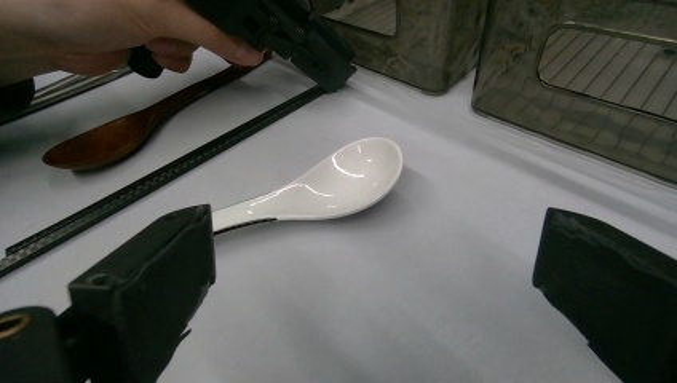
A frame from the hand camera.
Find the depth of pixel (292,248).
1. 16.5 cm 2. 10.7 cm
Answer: 1.
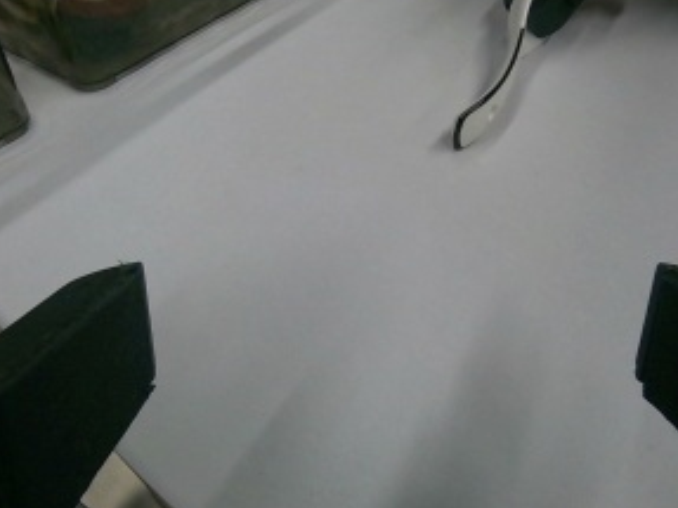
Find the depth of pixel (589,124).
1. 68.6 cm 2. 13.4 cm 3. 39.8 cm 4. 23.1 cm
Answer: 4.
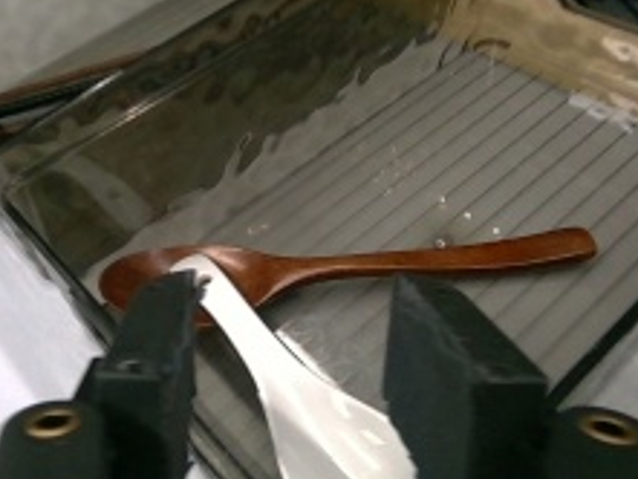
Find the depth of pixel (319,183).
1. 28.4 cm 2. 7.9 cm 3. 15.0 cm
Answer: 1.
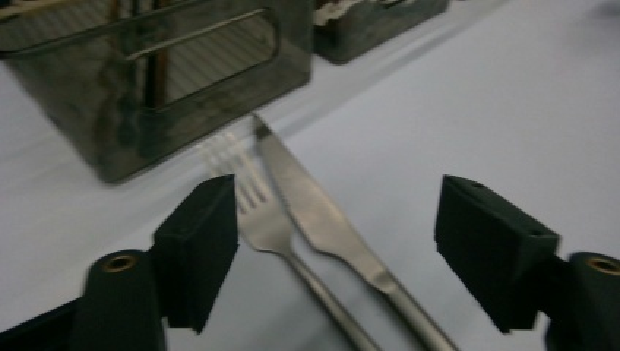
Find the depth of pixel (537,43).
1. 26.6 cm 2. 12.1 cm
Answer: 1.
